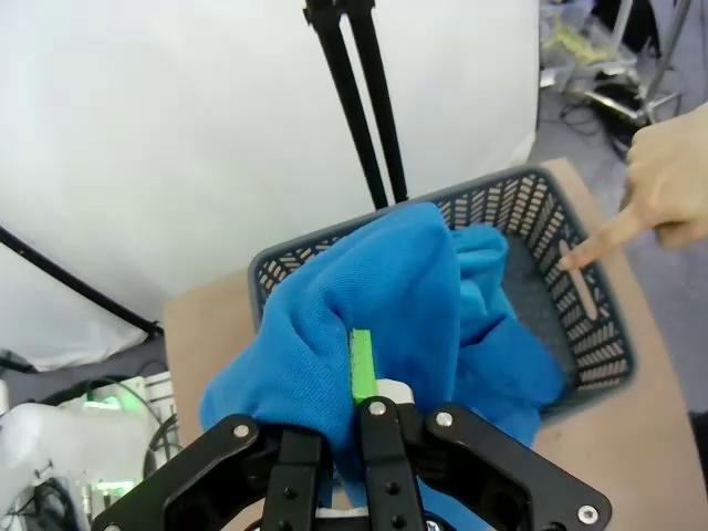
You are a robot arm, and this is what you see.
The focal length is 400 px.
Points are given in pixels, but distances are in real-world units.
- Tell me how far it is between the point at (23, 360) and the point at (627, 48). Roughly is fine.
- around 346 cm
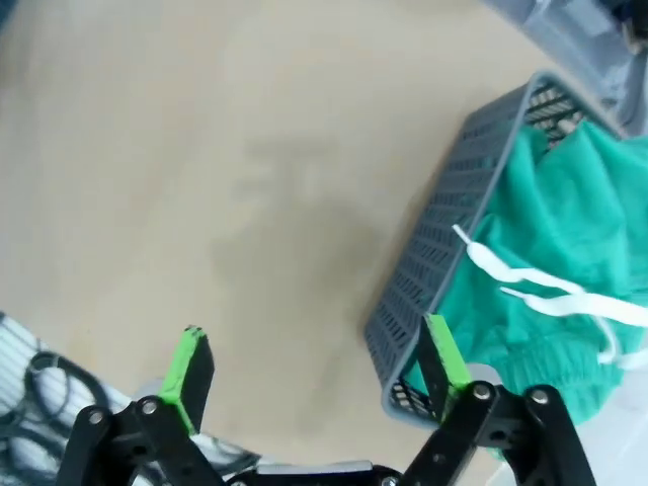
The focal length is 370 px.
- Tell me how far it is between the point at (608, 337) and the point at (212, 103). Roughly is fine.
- around 38 cm
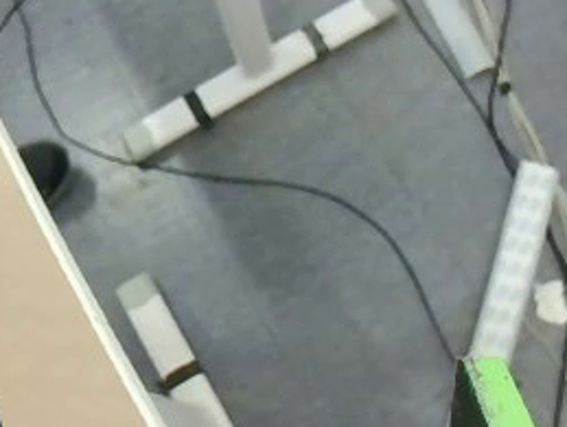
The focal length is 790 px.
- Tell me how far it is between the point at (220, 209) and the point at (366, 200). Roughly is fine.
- around 23 cm
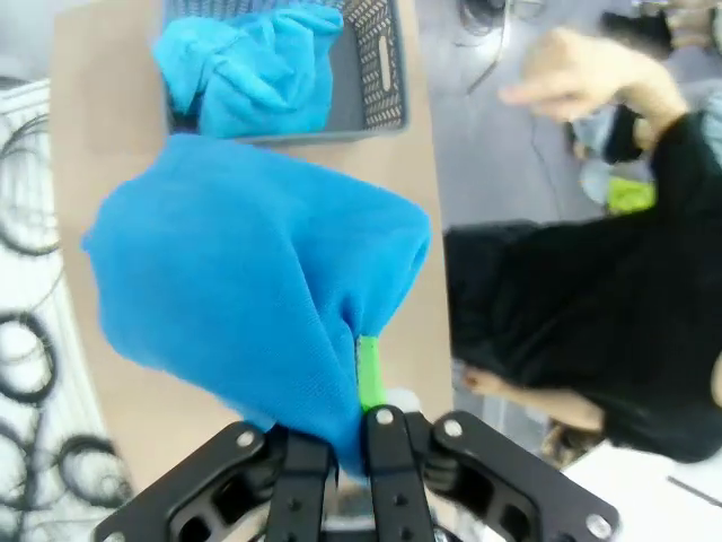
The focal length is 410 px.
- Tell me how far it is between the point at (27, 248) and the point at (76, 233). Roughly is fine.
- around 20 cm
